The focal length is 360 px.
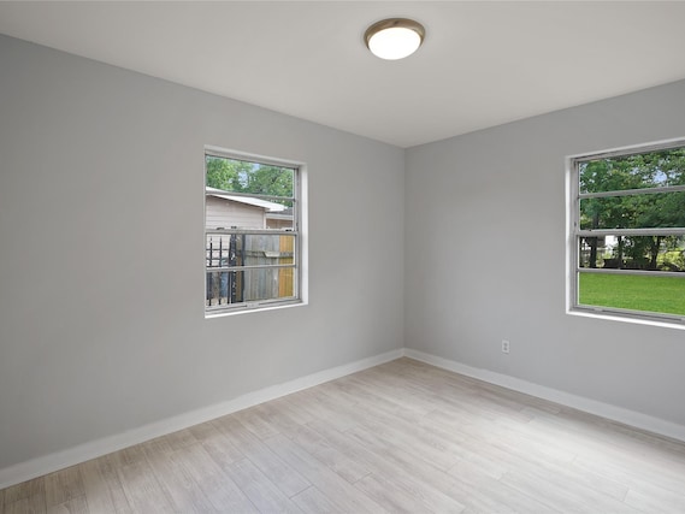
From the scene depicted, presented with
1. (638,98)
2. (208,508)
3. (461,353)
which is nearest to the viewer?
(208,508)

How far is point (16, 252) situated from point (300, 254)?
2.17 m

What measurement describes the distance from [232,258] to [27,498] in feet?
6.51

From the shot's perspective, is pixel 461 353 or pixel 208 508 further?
pixel 461 353

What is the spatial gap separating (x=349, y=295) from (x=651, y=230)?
8.89 feet

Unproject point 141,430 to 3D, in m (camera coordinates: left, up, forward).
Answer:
(1.46, -1.26, 2.59)

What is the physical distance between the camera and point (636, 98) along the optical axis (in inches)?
113

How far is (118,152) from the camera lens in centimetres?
249

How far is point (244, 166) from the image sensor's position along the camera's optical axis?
10.7 feet

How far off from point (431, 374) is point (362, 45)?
10.6ft

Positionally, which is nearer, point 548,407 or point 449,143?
point 548,407

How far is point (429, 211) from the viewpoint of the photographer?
4.33 metres

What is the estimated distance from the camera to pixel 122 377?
2513 millimetres

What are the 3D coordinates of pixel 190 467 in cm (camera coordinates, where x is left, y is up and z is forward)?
(98, -135, 230)

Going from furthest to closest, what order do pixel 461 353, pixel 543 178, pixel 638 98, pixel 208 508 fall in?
1. pixel 461 353
2. pixel 543 178
3. pixel 638 98
4. pixel 208 508

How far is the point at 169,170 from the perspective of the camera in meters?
2.72

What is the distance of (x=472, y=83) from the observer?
2740 mm

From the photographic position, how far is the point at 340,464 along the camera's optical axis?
235 centimetres

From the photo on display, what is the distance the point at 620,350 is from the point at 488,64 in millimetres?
2486

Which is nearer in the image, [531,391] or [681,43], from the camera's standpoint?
[681,43]

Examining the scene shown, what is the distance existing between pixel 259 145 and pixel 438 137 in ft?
6.79

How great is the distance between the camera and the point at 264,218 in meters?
3.43

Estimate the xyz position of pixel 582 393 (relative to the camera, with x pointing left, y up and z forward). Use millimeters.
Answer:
(-2071, -1178, 3148)
